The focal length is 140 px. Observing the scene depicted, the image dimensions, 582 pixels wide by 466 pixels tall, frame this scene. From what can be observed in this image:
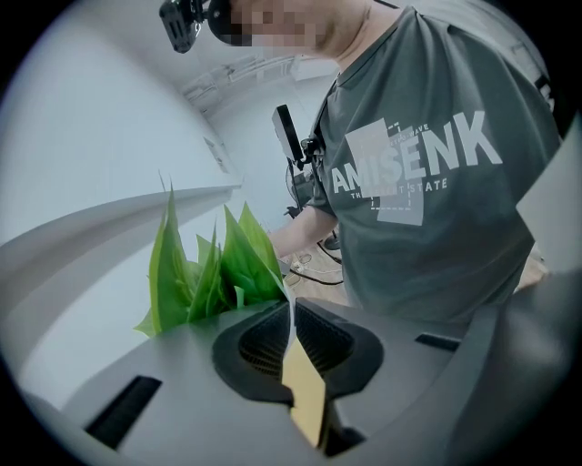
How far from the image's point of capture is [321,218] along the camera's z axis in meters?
0.314

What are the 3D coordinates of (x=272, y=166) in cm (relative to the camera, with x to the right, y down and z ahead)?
(-35.8, -122.4, 235.0)

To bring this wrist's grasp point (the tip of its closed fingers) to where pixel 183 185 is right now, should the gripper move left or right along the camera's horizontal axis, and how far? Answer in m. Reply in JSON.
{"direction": "left", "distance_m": 0.642}

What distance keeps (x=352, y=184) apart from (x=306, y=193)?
93.53 inches

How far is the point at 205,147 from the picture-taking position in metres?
1.332

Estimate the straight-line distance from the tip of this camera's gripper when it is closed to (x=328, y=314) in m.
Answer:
0.039

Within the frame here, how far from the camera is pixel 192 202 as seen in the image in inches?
36.76

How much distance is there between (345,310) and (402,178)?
125 millimetres

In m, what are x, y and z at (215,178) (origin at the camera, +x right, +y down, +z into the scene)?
(-0.781, -0.555, 1.249)

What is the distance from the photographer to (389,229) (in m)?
0.130

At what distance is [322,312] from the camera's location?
0.252 ft

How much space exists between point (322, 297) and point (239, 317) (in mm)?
1553

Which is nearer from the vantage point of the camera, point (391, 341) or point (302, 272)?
point (391, 341)

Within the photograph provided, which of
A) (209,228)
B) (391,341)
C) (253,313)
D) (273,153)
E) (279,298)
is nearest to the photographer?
(391,341)

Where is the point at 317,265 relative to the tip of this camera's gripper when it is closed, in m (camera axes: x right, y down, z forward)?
(0.360, 0.411, 1.778)

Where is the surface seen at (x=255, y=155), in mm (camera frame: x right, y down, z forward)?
(-668, -1409, 2244)

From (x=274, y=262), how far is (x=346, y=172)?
0.144 meters

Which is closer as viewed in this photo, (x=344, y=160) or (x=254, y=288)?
(x=254, y=288)

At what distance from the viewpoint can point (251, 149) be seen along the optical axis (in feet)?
7.224

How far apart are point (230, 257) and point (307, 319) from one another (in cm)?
7.6

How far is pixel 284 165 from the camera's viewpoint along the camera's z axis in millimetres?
2370

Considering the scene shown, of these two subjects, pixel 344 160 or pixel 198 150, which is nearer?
pixel 344 160

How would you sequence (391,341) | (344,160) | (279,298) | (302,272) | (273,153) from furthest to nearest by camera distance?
1. (273,153)
2. (302,272)
3. (344,160)
4. (279,298)
5. (391,341)

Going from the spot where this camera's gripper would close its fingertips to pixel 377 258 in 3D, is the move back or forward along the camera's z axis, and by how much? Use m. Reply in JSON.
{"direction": "forward", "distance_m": 0.040}

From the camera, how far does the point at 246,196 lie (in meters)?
2.456

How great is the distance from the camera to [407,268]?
11.6 cm

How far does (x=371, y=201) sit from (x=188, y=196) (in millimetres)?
1112
